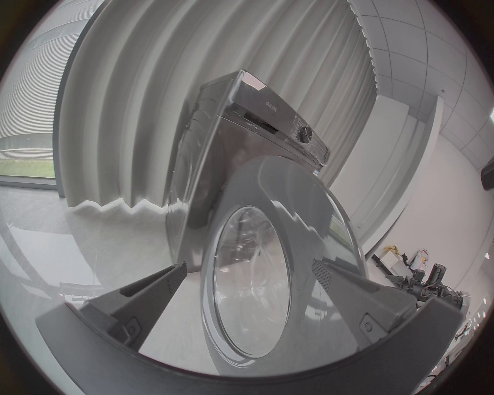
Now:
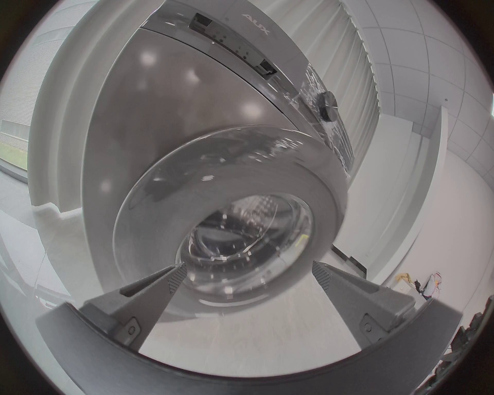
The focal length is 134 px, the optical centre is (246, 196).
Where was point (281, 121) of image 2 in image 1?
[280, 149]
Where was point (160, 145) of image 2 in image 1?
[233, 168]
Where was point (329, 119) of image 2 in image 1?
[306, 141]
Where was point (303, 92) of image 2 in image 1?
[291, 134]
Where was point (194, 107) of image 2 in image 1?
[246, 153]
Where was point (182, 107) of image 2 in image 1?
[242, 153]
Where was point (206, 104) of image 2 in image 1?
[251, 151]
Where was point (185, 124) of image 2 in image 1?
[243, 159]
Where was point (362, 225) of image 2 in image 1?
[355, 198]
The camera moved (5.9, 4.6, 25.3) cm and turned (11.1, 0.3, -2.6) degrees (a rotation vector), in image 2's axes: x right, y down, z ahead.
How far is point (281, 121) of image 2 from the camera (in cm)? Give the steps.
Same point in image 1: (280, 149)
Lens distortion: too large to triangulate
Depth by eye ≈ 17.6 cm
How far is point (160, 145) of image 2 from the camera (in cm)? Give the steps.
Same point in image 1: (233, 168)
Lens distortion: too large to triangulate
Depth by eye ≈ 12.5 cm
